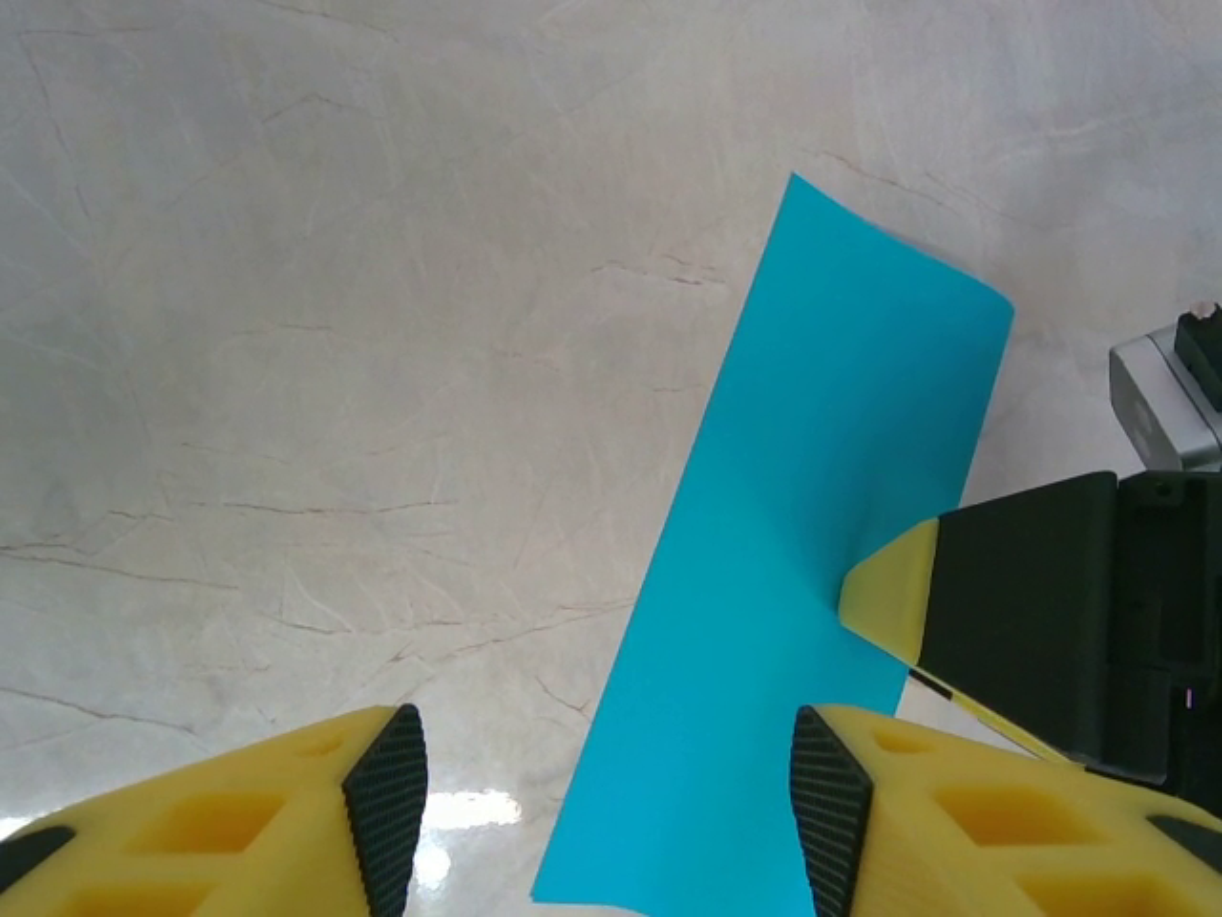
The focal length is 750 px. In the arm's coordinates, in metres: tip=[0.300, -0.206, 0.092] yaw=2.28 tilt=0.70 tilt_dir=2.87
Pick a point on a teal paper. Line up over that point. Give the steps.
Teal paper: pixel (860, 371)
Going straight down, the gripper lands at: (396, 606)
Gap right in the picture ≈ 0.132 m
Gap up in the picture ≈ 0.048 m
Picture right, in the arm's axes = (cos(yaw), sin(yaw)) = (cos(2.28), sin(2.28)) = (-0.651, 0.759)
Picture up, in the arm's axes = (-sin(yaw), cos(yaw)) = (-0.759, -0.651)
Move = gap right × picture right + gap up × picture up = 0.132 × (-0.651, 0.759) + 0.048 × (-0.759, -0.651) = (-0.122, 0.069) m
Goal = tip + move = (0.300, -0.206) + (-0.122, 0.069) = (0.178, -0.137) m
Distance to move = √((-0.122)² + 0.069²) = 0.140 m
Lined up to begin with (within 0.02 m)? 0.140 ≥ 0.02, so no
